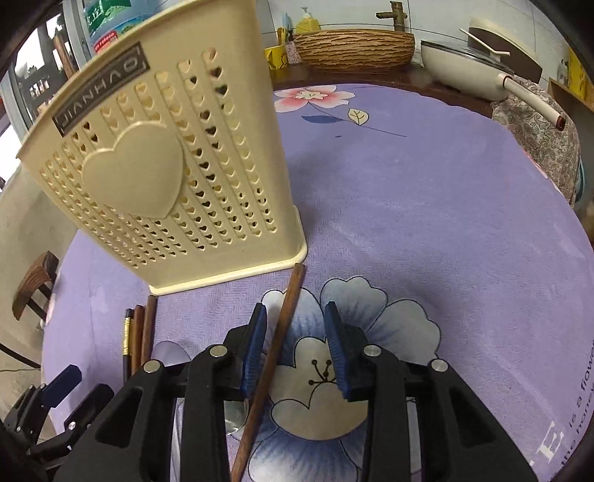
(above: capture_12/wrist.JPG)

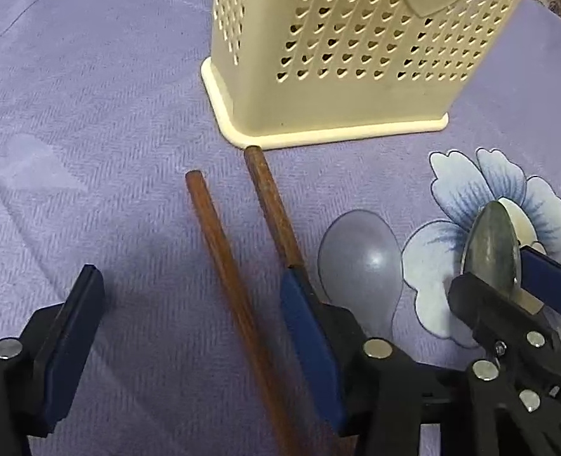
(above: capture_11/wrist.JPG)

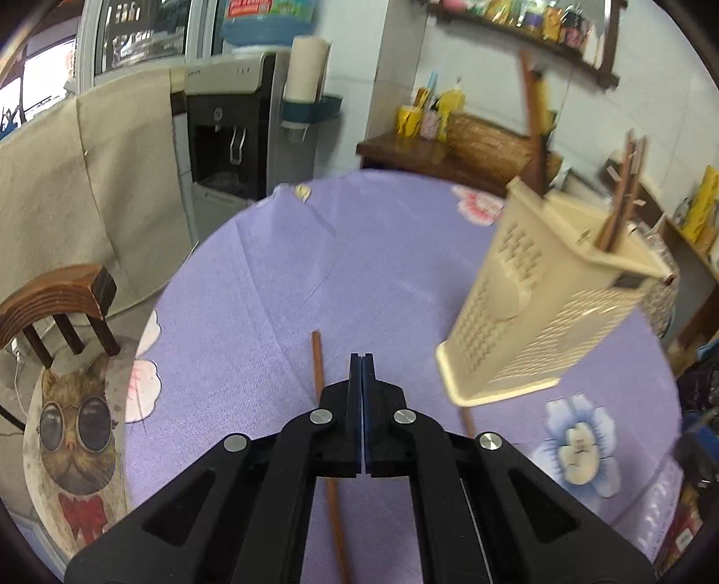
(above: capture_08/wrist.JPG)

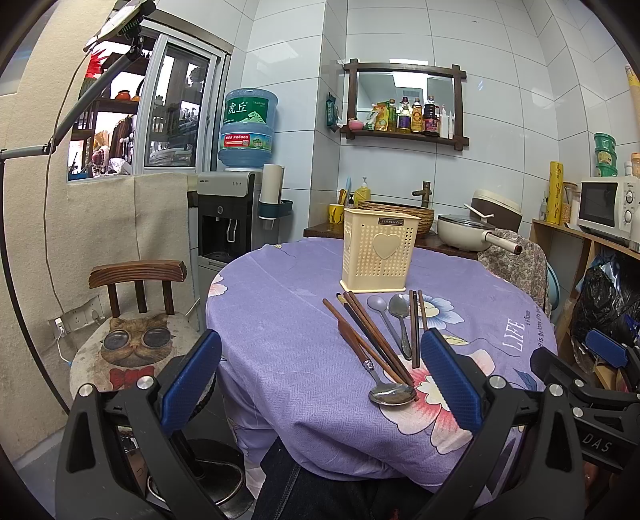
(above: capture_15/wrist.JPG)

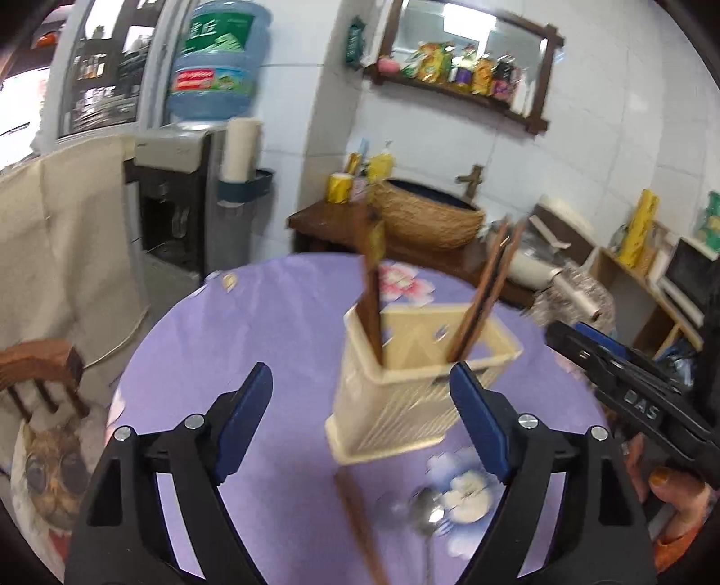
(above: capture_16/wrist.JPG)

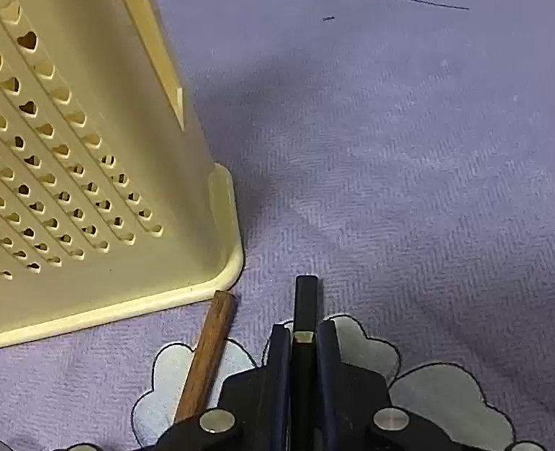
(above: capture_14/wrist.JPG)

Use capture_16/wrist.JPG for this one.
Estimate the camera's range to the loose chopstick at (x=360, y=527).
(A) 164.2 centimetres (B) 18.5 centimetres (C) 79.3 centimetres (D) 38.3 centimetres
(B) 18.5 centimetres
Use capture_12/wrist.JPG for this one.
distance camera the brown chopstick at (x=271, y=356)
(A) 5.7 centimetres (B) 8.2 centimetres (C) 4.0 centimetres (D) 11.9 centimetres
(D) 11.9 centimetres
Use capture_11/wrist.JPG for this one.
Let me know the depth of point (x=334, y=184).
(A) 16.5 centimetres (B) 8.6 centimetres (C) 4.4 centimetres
(A) 16.5 centimetres
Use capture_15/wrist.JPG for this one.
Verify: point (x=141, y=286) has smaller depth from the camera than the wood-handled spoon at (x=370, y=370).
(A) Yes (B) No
(B) No
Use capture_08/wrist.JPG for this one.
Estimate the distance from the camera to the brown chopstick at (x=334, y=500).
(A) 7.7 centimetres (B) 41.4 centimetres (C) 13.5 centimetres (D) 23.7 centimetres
(C) 13.5 centimetres
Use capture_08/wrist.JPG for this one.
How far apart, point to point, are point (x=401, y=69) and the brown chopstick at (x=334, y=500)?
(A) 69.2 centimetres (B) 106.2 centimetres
(B) 106.2 centimetres
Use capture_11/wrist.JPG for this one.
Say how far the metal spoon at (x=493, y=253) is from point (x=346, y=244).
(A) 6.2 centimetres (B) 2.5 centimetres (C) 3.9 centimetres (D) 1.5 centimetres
(A) 6.2 centimetres
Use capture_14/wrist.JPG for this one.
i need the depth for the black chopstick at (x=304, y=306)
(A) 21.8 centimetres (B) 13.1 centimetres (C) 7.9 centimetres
(B) 13.1 centimetres
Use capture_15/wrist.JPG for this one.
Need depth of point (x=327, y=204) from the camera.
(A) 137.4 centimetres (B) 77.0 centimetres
(A) 137.4 centimetres
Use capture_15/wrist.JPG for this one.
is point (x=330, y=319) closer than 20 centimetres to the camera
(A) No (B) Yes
(A) No
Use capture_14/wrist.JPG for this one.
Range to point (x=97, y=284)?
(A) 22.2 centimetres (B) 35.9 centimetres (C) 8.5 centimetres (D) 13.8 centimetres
(D) 13.8 centimetres
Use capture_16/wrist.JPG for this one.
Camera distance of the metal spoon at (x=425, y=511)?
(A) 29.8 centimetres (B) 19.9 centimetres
(B) 19.9 centimetres
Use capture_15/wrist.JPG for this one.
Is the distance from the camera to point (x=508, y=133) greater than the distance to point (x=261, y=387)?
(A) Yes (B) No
(A) Yes
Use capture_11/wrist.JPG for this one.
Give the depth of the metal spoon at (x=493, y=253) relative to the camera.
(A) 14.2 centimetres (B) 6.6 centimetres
(A) 14.2 centimetres
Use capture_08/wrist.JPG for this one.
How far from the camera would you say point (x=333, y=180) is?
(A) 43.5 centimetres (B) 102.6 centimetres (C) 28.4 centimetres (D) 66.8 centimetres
(A) 43.5 centimetres
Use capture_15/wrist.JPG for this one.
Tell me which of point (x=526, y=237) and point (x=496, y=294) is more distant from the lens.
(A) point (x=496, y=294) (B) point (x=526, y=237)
(B) point (x=526, y=237)
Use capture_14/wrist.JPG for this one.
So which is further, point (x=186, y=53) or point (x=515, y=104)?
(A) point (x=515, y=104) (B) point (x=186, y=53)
(B) point (x=186, y=53)
